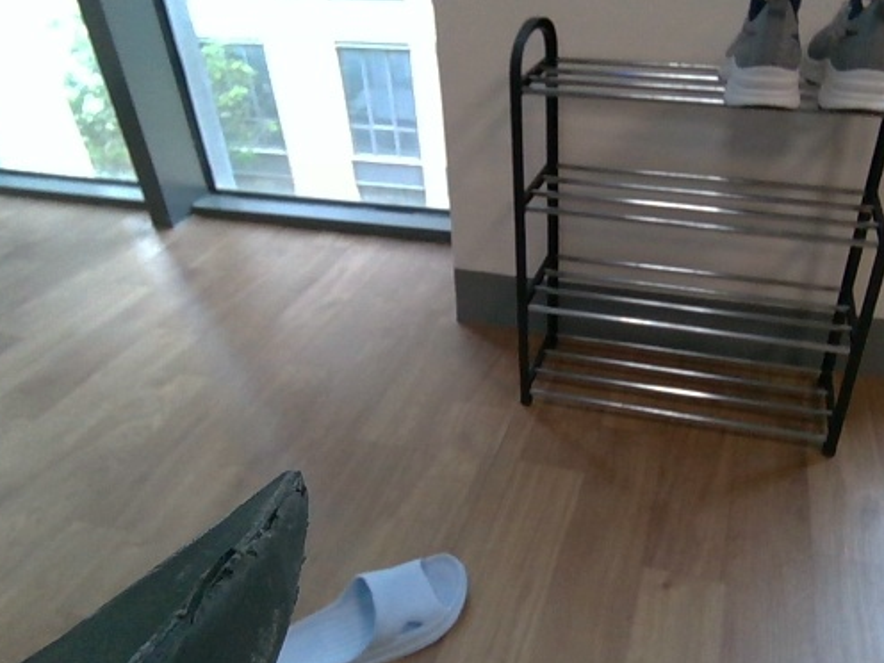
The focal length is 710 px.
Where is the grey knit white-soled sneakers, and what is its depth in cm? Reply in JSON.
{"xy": [763, 45], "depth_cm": 79.1}
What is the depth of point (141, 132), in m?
1.687
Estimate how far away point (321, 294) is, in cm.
141.9
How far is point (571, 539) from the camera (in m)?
0.906
